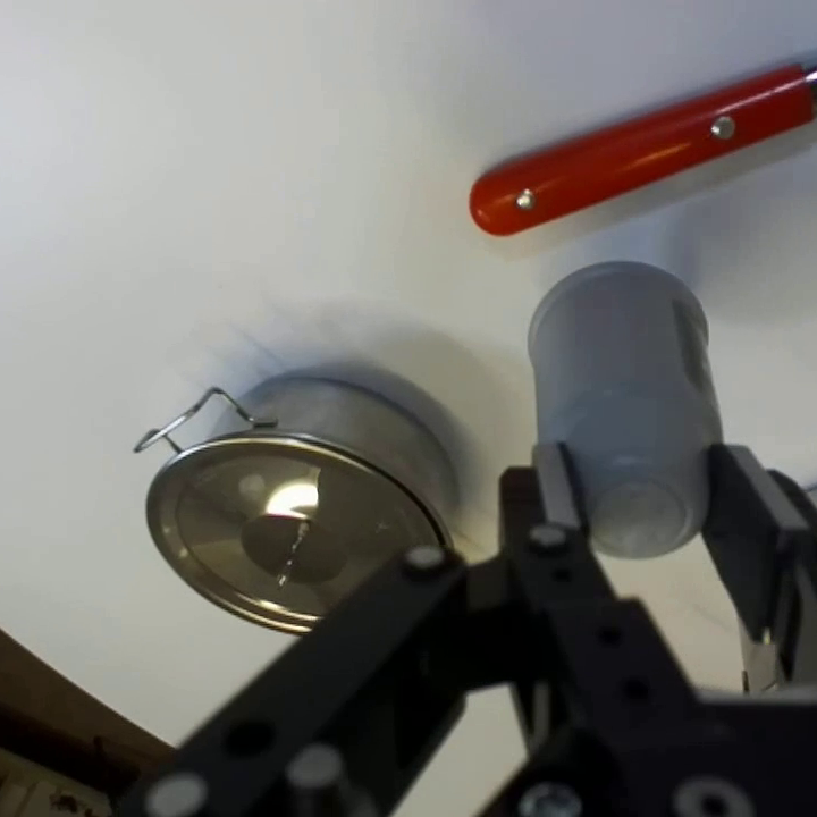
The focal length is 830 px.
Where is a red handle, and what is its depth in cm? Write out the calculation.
Position in the image: (623, 157)
Edge pixels: (471, 213), (808, 88)
Size in pixels = sqrt((808 - 471)^2 + (213 - 88)^2) = 359 px
Actual size: about 8.6 cm
Depth = focal length * actual size / size in pixels = 830 * 8.6 / 359 = 19.9 cm
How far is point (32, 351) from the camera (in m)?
0.29
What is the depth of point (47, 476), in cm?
32.7
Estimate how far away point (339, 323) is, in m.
0.26
